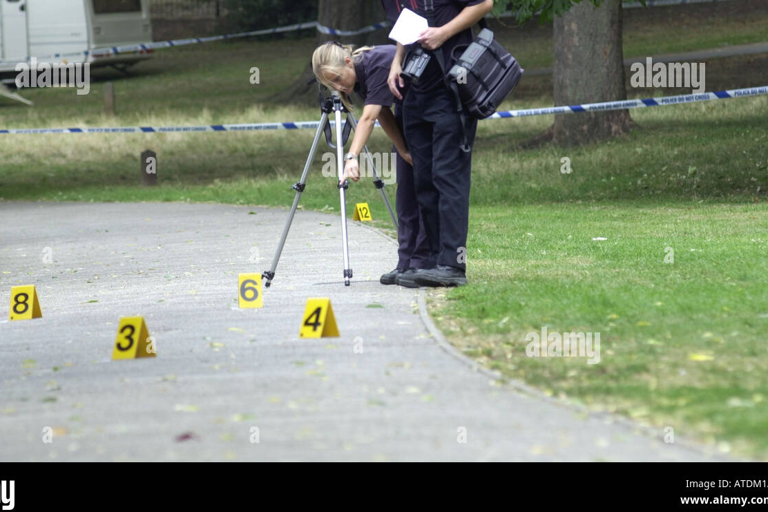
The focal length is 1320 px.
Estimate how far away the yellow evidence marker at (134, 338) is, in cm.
669.1
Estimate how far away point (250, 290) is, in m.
7.94
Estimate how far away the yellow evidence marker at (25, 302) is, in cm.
842.2
